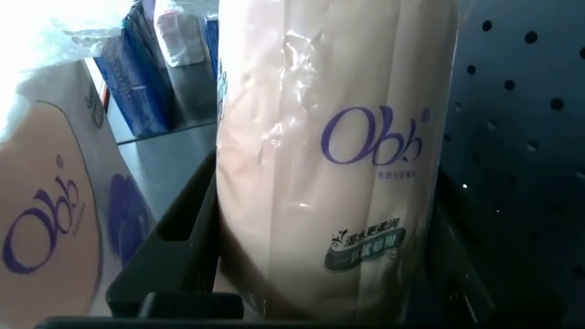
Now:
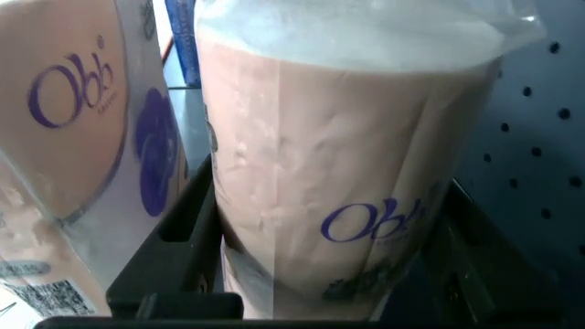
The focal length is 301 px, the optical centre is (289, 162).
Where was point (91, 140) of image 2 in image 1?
[72, 262]
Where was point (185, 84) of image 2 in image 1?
[133, 136]
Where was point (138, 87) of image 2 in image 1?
[101, 181]
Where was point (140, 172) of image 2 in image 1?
[122, 266]
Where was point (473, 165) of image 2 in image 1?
hidden
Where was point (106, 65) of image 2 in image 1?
[70, 181]
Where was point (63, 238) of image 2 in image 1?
out of view
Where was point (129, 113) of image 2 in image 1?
[100, 215]
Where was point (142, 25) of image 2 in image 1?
[91, 116]
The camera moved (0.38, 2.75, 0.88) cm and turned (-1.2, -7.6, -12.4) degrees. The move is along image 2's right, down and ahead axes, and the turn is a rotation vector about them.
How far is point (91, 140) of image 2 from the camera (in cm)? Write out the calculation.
Match in image 1: (72, 262)
Lens distortion: small
With the camera's turn undone = (72, 262) rotated by (1.2, 7.6, 12.4) degrees = (115, 207)
Shift in y = 207 - 140 = 67 px
Pixels from centre = 207 - 162 = 45 px
Depth = (focal length × move down - pixels from centre × move ahead) / shift = (301 × 2.75 - 45 × 0.88) / 67 = (827.75 - 39.6) / 67 = 788.15 / 67 = 11.8 cm
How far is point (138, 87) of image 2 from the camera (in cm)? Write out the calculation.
Match in image 1: (101, 181)
Lens distortion: small
With the camera's turn undone = (101, 181) rotated by (1.2, 7.6, 12.4) degrees = (153, 140)
Shift in y = 140 - 87 = 53 px
Pixels from centre = 140 - 162 = -22 px
Depth = (focal length × move down - pixels from centre × move ahead) / shift = (301 × 2.75 - (-22) × 0.88) / 53 = (827.75 - (-19.36)) / 53 = 847.11 / 53 = 16.0 cm
